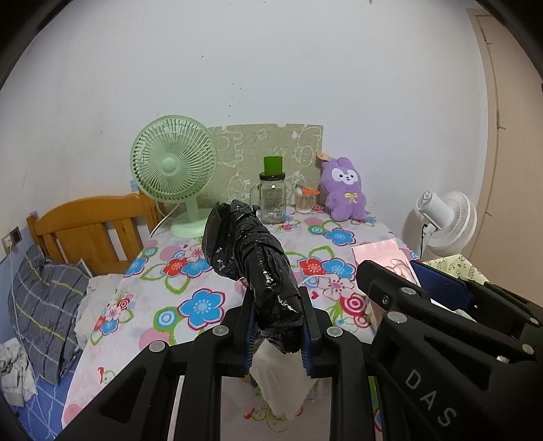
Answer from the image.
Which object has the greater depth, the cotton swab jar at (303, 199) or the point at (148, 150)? cotton swab jar at (303, 199)
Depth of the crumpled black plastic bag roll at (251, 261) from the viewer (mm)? 98
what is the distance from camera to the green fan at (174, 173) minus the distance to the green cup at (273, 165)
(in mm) -118
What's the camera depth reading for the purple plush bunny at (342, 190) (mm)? 586
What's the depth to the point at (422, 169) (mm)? 698
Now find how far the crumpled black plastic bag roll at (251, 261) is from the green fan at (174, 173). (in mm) 400
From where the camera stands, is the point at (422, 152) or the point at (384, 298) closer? point at (384, 298)
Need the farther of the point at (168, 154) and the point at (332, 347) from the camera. point at (168, 154)
